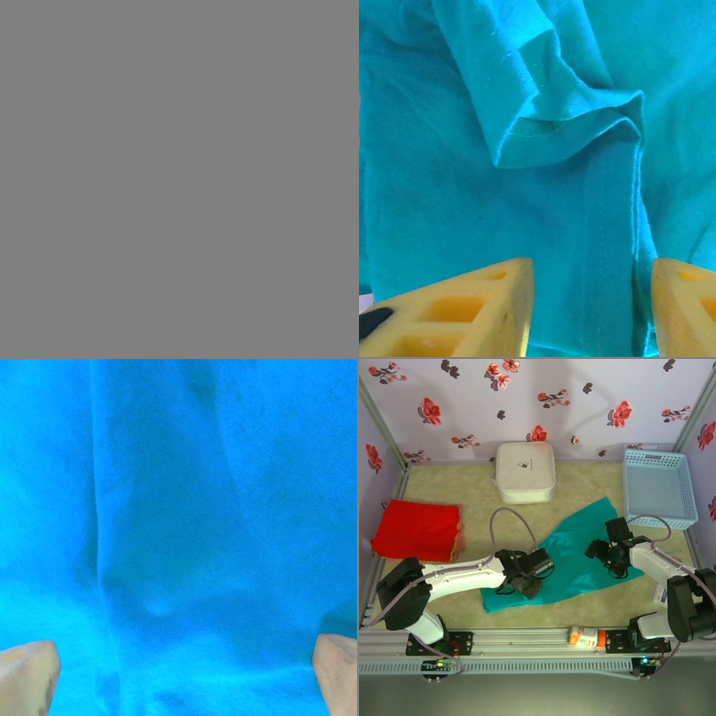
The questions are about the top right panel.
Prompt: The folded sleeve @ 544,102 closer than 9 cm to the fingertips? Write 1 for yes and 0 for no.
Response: 1

